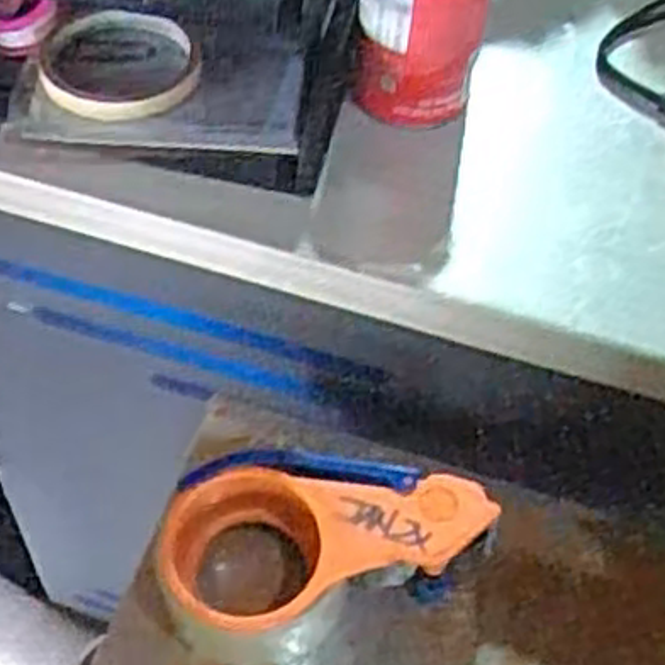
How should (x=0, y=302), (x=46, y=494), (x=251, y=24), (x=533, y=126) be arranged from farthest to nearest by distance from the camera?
(x=46, y=494) → (x=0, y=302) → (x=533, y=126) → (x=251, y=24)

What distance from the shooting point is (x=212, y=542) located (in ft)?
1.890

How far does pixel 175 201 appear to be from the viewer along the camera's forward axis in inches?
23.15

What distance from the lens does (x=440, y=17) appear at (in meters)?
0.568

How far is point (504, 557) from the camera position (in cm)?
58.4

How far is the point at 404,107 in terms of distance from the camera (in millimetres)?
609

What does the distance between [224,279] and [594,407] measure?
205 mm

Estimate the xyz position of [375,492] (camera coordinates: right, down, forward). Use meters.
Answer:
(0.020, 0.076, 0.544)

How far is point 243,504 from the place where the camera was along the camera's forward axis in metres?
0.568

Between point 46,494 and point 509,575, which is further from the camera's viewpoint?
point 46,494

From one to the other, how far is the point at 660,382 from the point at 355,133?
0.651 feet

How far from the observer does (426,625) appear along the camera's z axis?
1.848 ft

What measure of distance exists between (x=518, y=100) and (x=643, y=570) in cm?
25.4

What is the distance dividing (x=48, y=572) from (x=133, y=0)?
2.395 ft

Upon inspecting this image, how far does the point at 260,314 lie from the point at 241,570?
14.0 cm

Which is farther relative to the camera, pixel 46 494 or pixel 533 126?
pixel 46 494

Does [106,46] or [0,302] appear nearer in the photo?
[106,46]

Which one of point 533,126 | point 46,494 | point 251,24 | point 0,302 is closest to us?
point 251,24

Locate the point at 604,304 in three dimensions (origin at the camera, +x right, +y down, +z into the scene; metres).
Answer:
(0.129, -0.013, 0.555)

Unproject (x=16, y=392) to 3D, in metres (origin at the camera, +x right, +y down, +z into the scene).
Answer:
(-0.238, 0.045, 0.841)

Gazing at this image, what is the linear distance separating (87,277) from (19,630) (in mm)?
704

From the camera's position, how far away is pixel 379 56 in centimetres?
58.8

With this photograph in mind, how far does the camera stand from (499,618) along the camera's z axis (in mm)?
568
